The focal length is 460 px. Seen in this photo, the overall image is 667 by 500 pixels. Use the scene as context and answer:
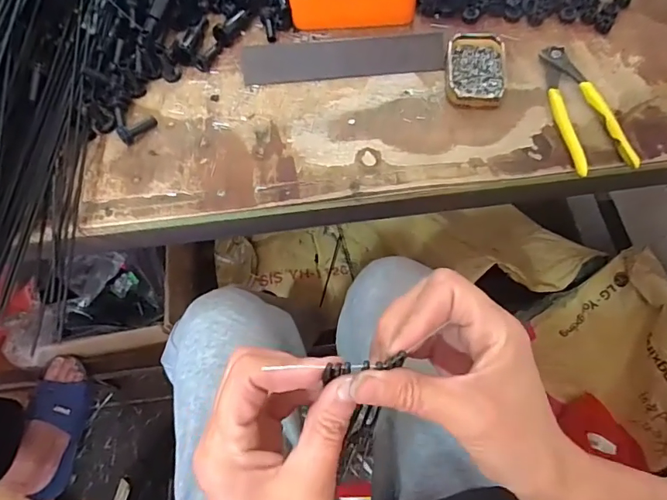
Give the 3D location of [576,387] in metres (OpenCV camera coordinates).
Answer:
(0.514, 0.291, 0.943)

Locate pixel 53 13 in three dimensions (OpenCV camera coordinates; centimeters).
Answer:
(-29.8, -25.3, 51.1)

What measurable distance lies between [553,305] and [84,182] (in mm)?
840

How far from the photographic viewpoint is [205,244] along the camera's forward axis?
1.199 metres

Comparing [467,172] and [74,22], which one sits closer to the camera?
[467,172]

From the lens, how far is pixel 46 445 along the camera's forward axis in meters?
0.834

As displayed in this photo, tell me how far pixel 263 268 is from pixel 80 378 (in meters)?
0.449

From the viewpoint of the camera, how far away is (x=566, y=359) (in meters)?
0.926

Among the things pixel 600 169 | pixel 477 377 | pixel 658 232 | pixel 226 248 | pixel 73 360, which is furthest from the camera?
pixel 226 248

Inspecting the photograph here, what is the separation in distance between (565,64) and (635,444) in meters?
0.773

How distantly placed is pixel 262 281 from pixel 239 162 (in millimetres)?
721

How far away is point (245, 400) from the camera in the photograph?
0.716ft

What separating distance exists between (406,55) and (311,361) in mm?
383

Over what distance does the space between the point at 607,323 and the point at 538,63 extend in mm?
606

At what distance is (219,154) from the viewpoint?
0.467m

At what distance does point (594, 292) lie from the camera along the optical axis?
0.879 m

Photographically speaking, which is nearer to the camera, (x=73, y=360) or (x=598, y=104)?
(x=598, y=104)

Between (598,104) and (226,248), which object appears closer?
(598,104)

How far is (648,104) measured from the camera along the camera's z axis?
1.502ft

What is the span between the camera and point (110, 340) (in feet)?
3.164

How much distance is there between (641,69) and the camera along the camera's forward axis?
1.561ft

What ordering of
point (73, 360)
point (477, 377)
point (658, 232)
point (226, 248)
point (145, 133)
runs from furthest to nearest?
point (226, 248) → point (73, 360) → point (658, 232) → point (145, 133) → point (477, 377)

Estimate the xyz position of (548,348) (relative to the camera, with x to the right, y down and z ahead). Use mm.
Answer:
(442, 203, 922)
